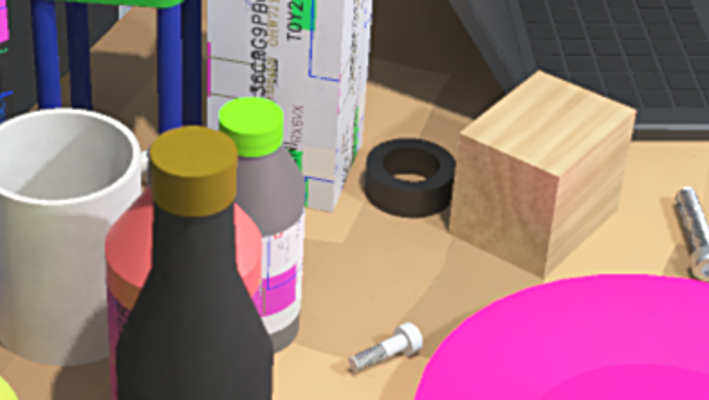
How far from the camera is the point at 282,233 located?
0.79 m

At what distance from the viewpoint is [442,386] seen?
80.2cm

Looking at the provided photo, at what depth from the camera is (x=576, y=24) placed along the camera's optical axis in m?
1.08

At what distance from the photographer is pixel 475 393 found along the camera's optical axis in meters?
0.81

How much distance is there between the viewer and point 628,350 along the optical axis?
0.85 m

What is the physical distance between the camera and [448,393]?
31.47 inches

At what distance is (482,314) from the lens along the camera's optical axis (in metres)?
0.84

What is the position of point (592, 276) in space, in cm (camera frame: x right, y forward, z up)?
(12.1, 87.0, -3.9)

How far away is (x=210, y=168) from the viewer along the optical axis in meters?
0.57

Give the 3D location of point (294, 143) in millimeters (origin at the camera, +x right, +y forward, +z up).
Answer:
(-32, 911, 31)

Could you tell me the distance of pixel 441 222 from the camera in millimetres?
931
